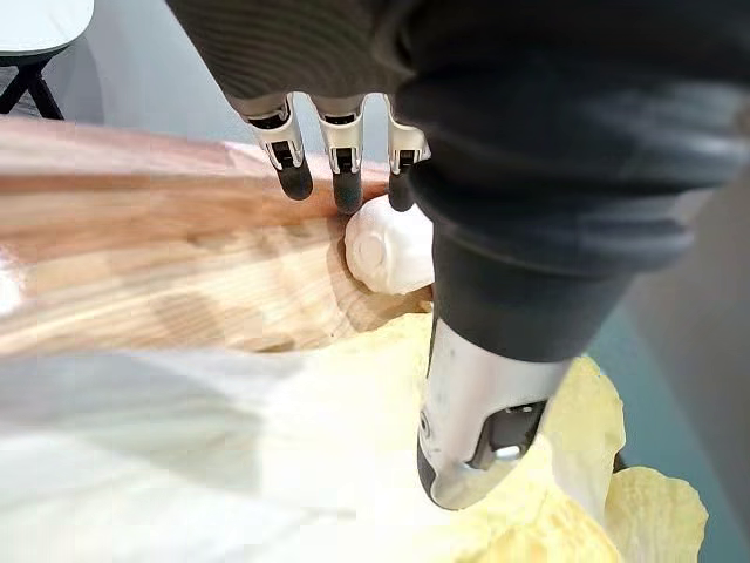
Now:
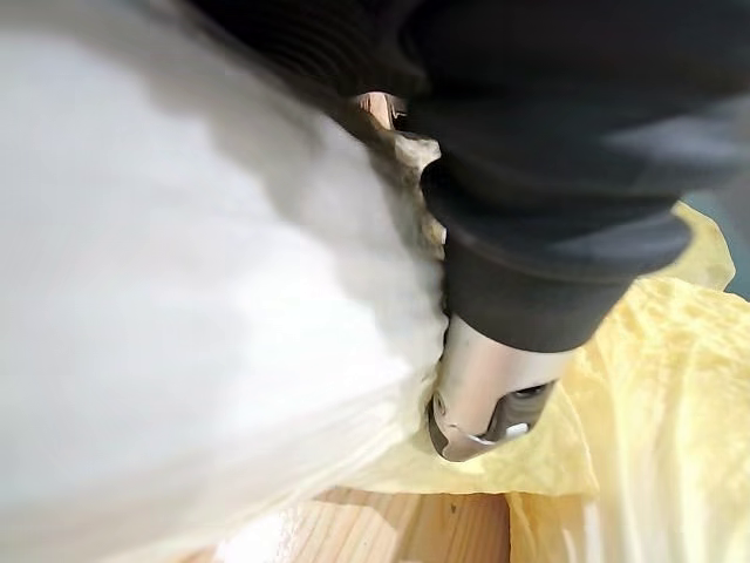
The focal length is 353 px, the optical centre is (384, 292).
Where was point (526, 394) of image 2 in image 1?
on the gripper
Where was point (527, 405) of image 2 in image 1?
on the gripper
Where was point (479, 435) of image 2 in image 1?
on the gripper
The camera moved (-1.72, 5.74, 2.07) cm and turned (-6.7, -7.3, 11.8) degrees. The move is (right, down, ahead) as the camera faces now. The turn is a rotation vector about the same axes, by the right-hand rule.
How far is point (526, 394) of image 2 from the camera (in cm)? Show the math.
Same point in image 1: it moves with the camera, so can't triangulate
Depth: about 8.2 cm
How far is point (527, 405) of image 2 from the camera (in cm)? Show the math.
Same point in image 1: it moves with the camera, so can't triangulate
Depth: about 8.3 cm
